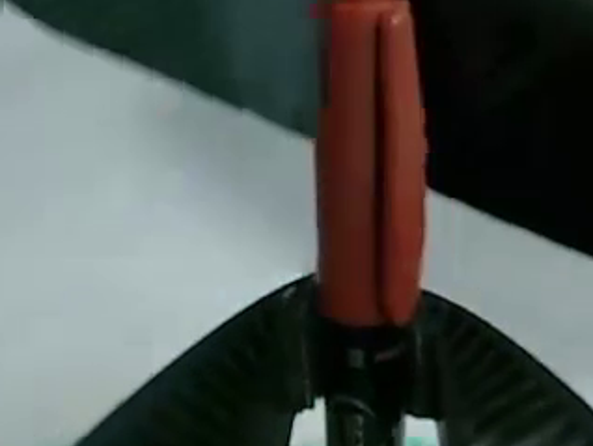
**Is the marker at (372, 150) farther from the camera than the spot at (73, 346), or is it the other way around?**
spot at (73, 346)

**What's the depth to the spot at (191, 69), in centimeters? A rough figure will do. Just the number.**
113

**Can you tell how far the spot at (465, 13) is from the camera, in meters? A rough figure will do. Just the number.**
0.55

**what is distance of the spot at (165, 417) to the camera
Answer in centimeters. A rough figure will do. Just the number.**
10

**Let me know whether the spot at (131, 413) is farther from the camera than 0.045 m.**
Yes.

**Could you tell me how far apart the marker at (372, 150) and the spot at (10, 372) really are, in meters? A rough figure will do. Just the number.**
0.45

